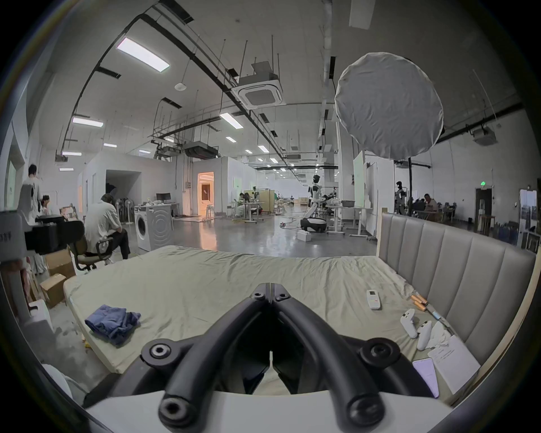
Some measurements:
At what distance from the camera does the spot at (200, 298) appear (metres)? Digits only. 0.63
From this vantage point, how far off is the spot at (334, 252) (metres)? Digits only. 2.66
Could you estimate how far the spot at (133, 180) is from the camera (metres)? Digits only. 5.74
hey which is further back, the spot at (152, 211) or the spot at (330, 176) spot at (330, 176)
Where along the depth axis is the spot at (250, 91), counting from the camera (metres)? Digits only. 2.75
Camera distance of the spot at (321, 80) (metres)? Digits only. 4.14
